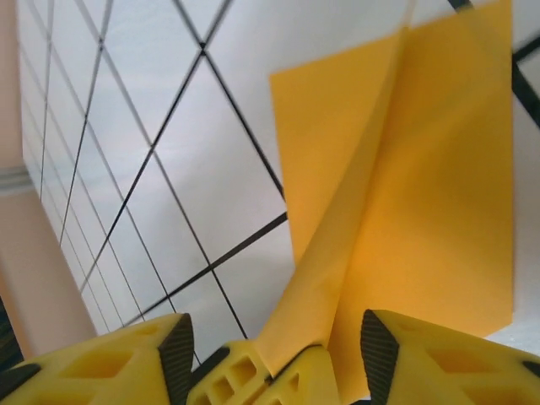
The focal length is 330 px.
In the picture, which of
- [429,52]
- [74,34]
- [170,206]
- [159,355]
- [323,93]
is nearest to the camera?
[159,355]

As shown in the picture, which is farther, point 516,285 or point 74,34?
point 74,34

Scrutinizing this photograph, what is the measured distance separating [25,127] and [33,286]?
298 millimetres

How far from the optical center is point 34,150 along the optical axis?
22.33 inches

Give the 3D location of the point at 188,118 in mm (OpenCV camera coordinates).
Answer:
(-50, -54, 206)

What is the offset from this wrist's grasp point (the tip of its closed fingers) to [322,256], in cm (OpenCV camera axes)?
(1.9, -1.4, 4.3)

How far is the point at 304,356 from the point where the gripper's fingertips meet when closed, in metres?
0.048

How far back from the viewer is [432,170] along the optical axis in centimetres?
11.2

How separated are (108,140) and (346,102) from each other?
258 millimetres

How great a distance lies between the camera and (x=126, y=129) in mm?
276

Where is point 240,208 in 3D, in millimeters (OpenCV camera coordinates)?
(-17, 2, 193)

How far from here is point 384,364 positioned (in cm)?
7.6

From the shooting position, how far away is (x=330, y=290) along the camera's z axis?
0.138 metres

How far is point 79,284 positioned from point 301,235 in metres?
0.582

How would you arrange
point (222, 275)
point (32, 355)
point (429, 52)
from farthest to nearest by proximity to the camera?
point (32, 355) → point (222, 275) → point (429, 52)

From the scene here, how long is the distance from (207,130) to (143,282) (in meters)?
0.220

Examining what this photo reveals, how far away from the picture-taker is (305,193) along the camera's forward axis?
15.5 centimetres

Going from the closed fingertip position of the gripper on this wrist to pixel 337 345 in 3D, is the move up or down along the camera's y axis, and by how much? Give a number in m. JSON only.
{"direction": "down", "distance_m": 0.035}

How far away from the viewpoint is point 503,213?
0.100 m

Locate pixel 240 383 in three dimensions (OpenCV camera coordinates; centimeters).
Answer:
(-1.2, 7.4, 13.7)

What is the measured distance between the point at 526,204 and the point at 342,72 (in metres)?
0.074

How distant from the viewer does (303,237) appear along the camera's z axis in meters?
0.164

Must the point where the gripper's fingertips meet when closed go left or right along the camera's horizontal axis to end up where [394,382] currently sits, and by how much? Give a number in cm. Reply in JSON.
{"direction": "right", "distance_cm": 2.4}

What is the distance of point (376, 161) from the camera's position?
125 mm

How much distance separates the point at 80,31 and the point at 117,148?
105 mm

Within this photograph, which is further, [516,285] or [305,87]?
[305,87]

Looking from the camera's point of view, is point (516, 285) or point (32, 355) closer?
point (516, 285)
